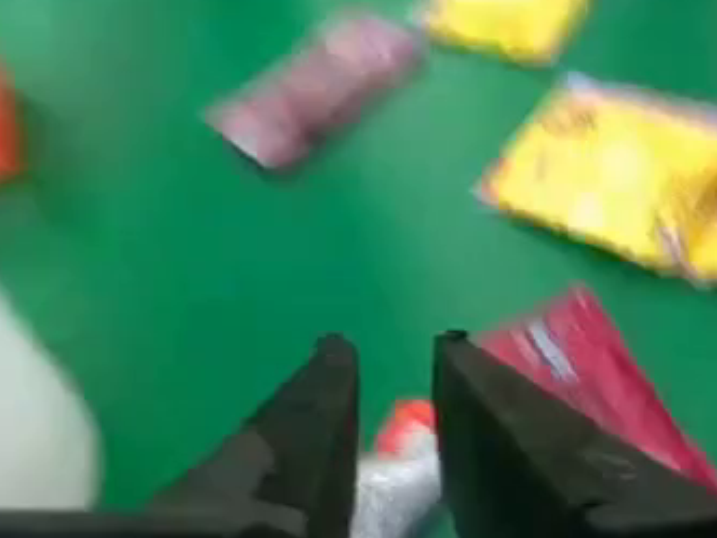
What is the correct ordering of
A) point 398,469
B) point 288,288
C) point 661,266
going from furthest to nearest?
point 288,288 → point 661,266 → point 398,469

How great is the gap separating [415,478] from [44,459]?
0.397 feet

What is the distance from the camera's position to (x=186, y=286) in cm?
30.5

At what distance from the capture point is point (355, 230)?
30.4cm

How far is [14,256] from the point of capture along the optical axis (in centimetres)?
33.6

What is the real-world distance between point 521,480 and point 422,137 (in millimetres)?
272

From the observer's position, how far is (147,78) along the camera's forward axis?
0.397 m

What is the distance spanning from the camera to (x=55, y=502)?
0.234m

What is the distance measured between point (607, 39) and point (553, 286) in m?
0.145

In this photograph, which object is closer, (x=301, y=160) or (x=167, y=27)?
(x=301, y=160)

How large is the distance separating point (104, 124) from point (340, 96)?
5.35 inches

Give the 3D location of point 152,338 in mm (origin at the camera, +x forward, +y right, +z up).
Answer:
(292, -87, -29)

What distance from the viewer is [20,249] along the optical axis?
13.31 inches

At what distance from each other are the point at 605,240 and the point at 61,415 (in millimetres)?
208

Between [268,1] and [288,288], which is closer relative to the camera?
[288,288]

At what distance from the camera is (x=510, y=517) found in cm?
7.2

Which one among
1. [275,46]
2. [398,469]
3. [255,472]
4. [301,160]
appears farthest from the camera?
[275,46]

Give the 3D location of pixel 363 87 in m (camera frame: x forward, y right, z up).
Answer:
(0.351, 0.002, 0.092)

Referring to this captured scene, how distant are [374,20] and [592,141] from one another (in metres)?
0.148

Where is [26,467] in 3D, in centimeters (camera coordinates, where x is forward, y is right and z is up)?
(21.5, -10.3, -6.2)

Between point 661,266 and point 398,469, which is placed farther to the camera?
point 661,266

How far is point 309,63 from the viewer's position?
0.368 m

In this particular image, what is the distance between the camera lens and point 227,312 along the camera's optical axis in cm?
29.3
